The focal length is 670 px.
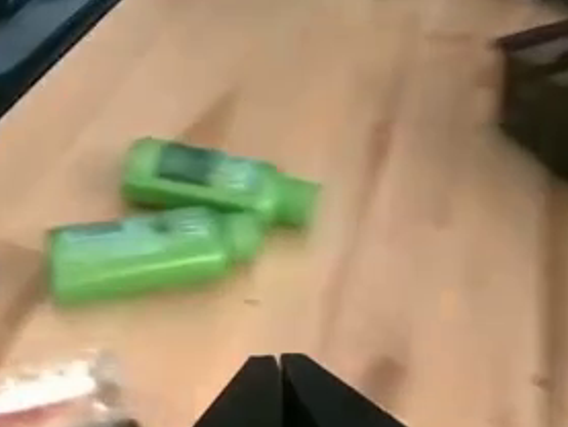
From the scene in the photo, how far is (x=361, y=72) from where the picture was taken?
0.49 metres

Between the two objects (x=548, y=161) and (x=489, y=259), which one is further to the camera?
(x=548, y=161)

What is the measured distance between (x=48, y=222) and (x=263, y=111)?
0.16m

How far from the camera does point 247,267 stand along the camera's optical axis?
327 millimetres

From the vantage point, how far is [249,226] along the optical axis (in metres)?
0.32

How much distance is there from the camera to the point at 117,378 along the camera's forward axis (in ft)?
0.89

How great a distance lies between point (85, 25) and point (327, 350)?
0.33 m

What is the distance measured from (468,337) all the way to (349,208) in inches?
3.89

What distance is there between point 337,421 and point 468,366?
23.7cm

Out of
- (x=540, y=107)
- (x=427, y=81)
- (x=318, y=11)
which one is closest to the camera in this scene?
(x=540, y=107)

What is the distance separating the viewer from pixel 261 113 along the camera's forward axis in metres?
0.43

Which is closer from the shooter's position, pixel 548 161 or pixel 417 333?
pixel 417 333

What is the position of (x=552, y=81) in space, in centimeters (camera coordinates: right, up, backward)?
(14.8, 7.3, -38.9)

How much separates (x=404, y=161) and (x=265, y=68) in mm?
131

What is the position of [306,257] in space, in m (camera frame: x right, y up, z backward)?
(0.011, -0.023, -0.338)

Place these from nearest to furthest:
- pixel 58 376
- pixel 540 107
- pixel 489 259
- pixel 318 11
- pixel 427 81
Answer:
1. pixel 58 376
2. pixel 489 259
3. pixel 540 107
4. pixel 427 81
5. pixel 318 11

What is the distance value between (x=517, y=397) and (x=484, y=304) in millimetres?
52

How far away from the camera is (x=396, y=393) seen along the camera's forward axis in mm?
282

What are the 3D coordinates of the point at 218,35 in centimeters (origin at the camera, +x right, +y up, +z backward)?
(-5.1, 13.4, -51.2)

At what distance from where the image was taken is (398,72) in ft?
1.61

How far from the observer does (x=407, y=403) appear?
0.28 m

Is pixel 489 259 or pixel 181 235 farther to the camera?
pixel 489 259

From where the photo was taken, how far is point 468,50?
1.732ft
